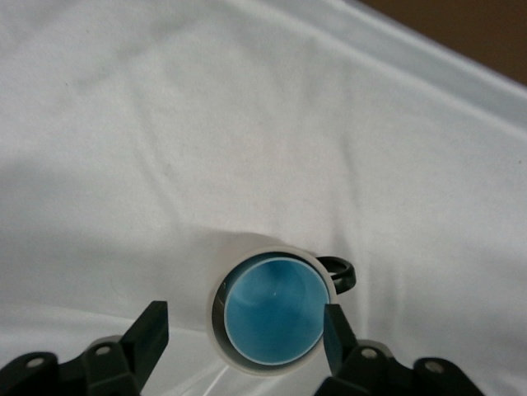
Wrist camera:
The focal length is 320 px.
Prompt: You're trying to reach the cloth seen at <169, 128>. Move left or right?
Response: From what I can see, left.

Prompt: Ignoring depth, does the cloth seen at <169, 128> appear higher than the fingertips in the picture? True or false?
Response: True.

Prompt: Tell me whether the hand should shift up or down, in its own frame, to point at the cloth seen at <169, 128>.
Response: It's up.

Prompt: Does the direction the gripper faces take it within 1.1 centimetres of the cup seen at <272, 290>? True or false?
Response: False

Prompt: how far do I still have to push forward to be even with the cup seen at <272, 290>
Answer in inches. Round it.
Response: Looks like 4 inches.

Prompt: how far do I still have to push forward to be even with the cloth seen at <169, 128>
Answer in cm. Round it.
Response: 12 centimetres ahead.

